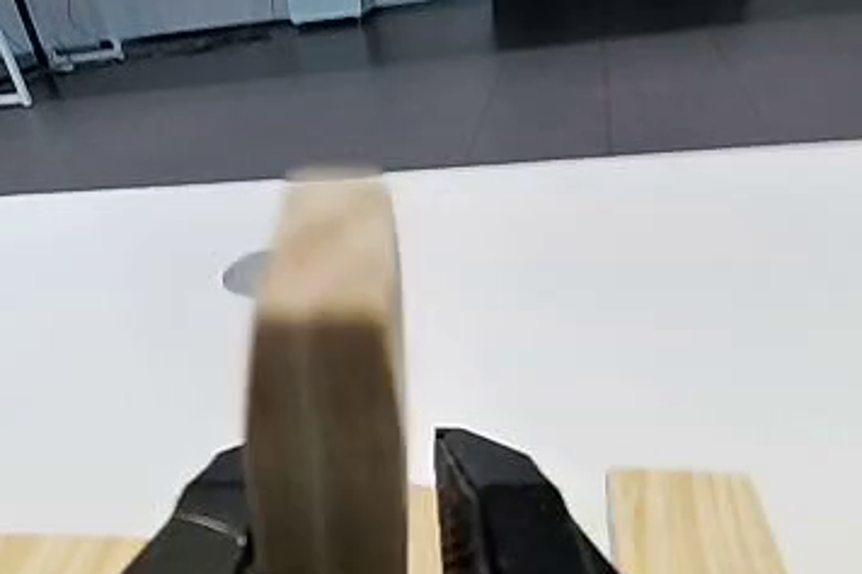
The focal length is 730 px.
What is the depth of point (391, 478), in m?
0.066
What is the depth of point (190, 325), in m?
0.350
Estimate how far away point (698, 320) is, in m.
0.291
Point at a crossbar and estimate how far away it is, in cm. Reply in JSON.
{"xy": [332, 395], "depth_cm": 6.3}
